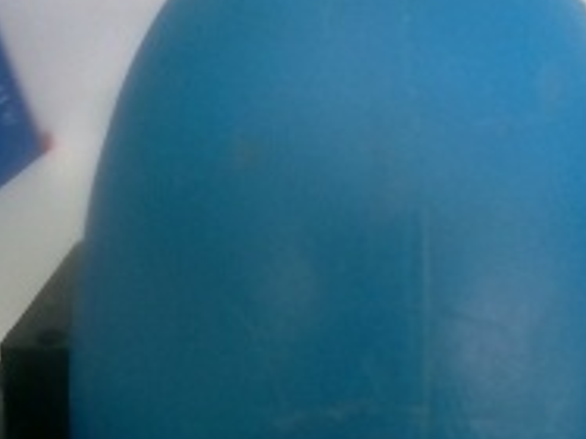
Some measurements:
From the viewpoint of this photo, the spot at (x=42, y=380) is 76 mm away.
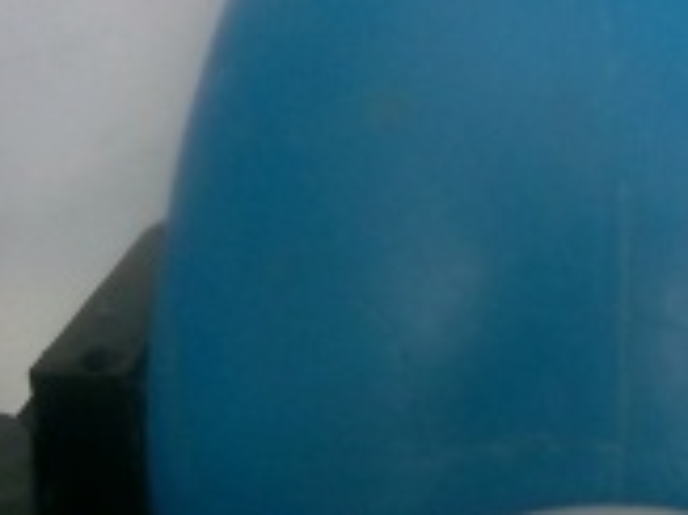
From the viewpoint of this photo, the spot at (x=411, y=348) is 62 mm away.
